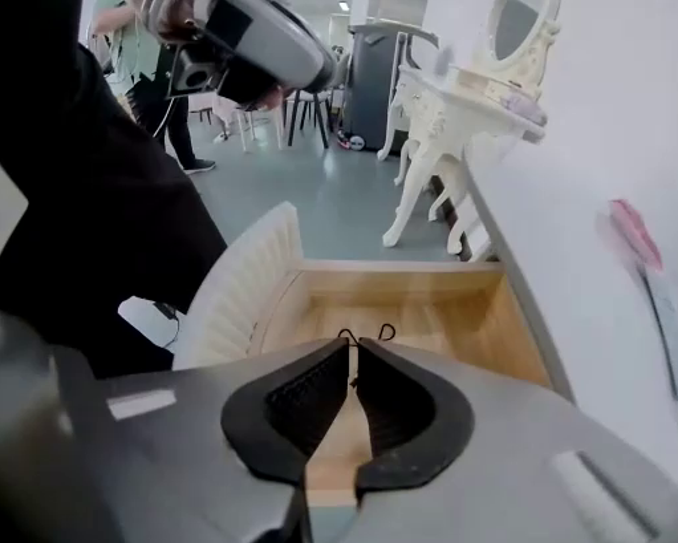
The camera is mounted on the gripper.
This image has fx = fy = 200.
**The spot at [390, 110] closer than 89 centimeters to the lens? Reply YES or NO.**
NO

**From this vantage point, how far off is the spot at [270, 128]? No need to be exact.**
188 centimeters

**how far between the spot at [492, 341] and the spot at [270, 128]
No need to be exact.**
257 centimeters

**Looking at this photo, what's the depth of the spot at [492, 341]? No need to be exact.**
24 centimeters

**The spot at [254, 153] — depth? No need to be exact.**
156 centimeters

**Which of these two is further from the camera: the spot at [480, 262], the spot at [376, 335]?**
the spot at [376, 335]

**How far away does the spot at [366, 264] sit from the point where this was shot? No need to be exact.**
22 centimeters

